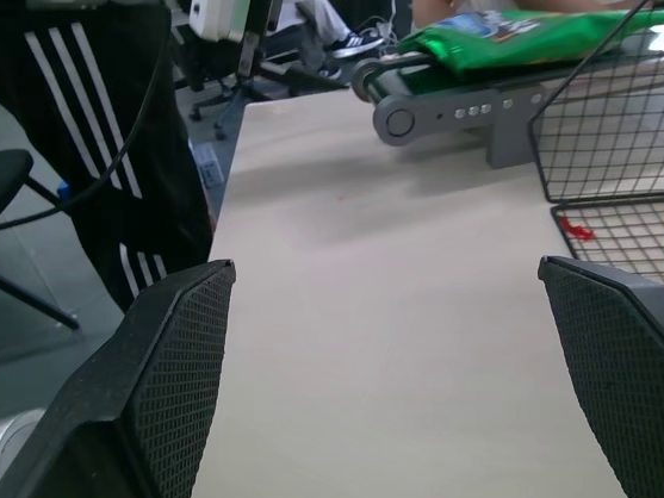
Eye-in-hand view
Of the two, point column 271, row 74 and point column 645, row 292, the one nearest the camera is point column 645, row 292.
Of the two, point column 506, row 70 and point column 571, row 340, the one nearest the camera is point column 571, row 340.
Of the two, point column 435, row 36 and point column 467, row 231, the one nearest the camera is point column 467, row 231.
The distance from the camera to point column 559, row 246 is 30.4 centimetres.
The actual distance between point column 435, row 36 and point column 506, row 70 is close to 6.5 centimetres.
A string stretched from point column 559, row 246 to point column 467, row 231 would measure 6.1 centimetres.
